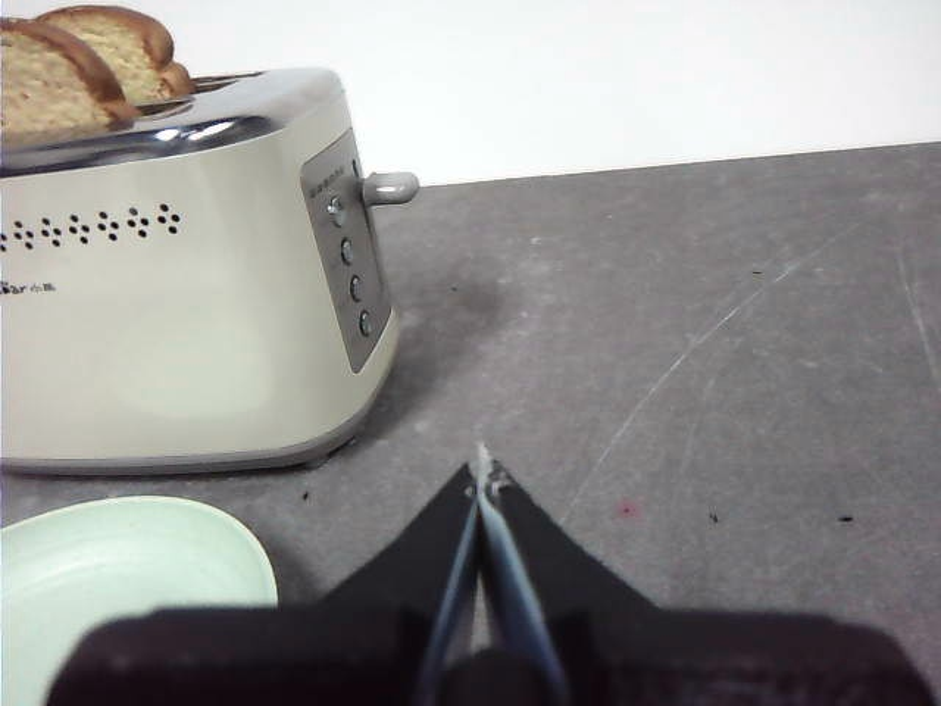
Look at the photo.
The gripper should point straight at the side knob. How far must it move in each in-plane direction? Say it as you would aloud. Answer: Forty-nine millimetres left, twenty-six millimetres up.
would 500 millimetres of forward travel leave the gripper short of the side knob Answer: No.
